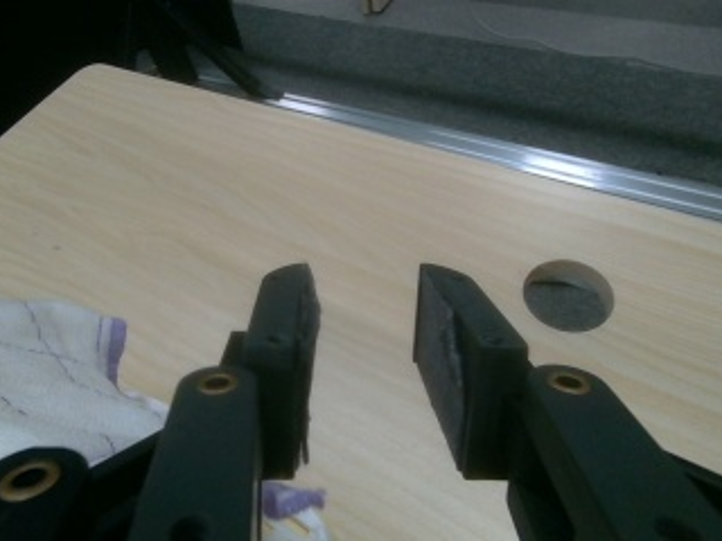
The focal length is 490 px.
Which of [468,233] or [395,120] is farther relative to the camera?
[395,120]

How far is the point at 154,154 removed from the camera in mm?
425

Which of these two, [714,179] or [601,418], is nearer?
[601,418]

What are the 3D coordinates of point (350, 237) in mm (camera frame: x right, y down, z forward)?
(-8, -23, 346)

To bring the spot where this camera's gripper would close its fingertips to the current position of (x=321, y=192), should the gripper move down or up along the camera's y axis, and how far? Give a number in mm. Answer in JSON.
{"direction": "up", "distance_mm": 66}

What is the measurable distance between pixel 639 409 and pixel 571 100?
1.192 m

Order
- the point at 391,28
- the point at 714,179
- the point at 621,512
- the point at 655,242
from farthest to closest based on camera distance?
the point at 391,28 > the point at 714,179 > the point at 655,242 > the point at 621,512

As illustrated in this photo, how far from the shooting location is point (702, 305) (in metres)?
0.290

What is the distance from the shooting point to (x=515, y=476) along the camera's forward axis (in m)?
0.075

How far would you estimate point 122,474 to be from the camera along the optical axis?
0.060 m

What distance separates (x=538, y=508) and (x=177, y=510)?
0.162 ft

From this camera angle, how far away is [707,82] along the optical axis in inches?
49.09

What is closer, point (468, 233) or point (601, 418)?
point (601, 418)

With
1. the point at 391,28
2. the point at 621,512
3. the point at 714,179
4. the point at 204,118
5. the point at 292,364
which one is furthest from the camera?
the point at 391,28

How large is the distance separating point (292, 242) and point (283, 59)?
1375 millimetres

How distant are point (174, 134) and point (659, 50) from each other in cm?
136.7

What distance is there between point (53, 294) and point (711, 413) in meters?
0.422

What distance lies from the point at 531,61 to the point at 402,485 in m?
1.379

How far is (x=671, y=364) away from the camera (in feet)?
0.898

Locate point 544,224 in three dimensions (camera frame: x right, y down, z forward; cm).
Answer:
(11.9, -3.0, 33.3)

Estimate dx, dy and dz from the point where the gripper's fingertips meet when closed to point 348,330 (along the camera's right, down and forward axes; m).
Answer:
(-0.007, 0.031, 0.195)

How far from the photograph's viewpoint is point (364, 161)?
1.266ft

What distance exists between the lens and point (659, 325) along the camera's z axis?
28.6 centimetres

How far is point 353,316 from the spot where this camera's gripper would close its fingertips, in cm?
20.1

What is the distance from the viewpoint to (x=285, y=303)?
0.086 meters

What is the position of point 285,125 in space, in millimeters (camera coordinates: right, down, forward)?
(-67, -127, 423)

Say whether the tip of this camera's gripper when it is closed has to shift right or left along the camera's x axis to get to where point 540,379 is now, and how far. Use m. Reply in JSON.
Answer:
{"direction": "right", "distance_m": 0.026}
